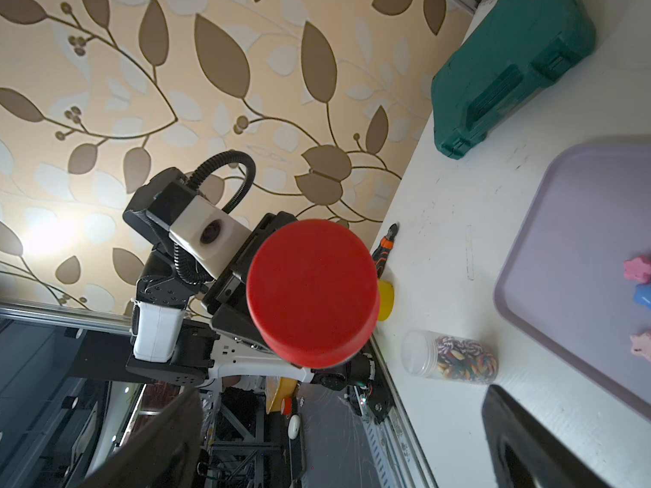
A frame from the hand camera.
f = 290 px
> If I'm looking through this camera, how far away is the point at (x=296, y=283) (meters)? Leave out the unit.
0.132
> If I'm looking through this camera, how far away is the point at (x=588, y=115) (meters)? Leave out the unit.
0.340
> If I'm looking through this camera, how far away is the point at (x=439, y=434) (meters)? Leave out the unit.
0.442
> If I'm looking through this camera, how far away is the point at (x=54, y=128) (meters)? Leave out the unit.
0.651
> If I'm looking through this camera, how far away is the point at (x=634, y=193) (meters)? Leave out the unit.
0.280
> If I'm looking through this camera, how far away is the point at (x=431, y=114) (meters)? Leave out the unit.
0.677
